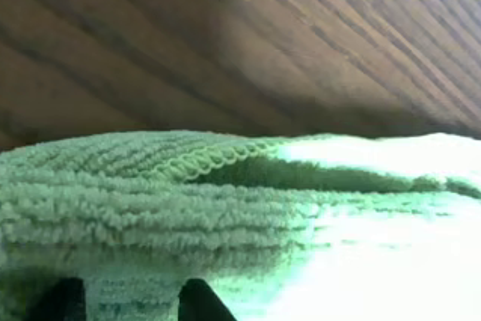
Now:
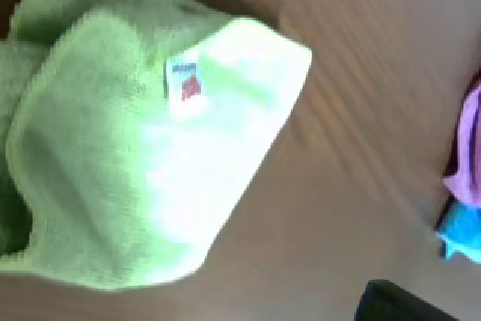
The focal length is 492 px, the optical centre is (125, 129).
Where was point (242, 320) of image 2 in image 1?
out of view
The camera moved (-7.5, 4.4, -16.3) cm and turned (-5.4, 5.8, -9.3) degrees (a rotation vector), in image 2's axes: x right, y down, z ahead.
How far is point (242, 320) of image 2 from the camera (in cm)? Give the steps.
Same point in image 1: out of view, so can't triangulate
Depth by eye: about 35.5 cm
